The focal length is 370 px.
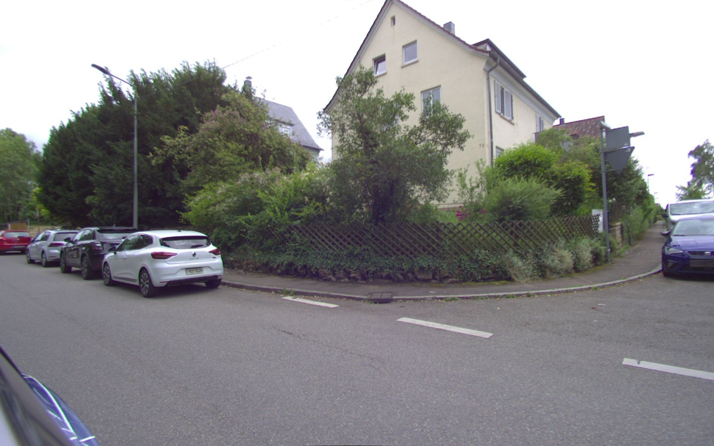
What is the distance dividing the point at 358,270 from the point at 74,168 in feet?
59.1

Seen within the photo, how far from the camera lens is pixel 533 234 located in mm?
9223

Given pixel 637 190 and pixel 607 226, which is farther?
pixel 637 190

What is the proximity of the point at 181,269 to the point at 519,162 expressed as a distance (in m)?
10.9

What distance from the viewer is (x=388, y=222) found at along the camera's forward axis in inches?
378

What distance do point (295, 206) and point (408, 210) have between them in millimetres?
3317

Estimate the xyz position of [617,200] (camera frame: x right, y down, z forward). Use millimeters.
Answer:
(10196, -804, 14222)

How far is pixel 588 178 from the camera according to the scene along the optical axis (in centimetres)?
1167

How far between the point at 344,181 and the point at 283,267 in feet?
9.11

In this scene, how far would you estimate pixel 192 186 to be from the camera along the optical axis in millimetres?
17362

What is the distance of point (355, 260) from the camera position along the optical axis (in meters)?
9.17

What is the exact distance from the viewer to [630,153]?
10.8 m

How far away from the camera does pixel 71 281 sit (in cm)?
1057

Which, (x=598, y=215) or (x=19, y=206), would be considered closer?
(x=598, y=215)

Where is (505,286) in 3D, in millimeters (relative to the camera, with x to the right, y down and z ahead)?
(3342, 1369, 8071)

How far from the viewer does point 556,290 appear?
7655 mm

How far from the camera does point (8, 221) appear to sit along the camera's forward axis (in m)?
40.8

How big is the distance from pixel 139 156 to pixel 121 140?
307cm

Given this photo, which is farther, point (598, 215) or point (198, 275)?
point (598, 215)

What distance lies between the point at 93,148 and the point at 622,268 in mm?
21571

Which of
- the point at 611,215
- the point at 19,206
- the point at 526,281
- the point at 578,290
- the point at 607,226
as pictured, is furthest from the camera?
the point at 19,206

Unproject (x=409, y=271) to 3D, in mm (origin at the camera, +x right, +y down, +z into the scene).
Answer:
(1381, 1148, 8891)

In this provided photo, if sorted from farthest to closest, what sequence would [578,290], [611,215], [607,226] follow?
[611,215]
[607,226]
[578,290]
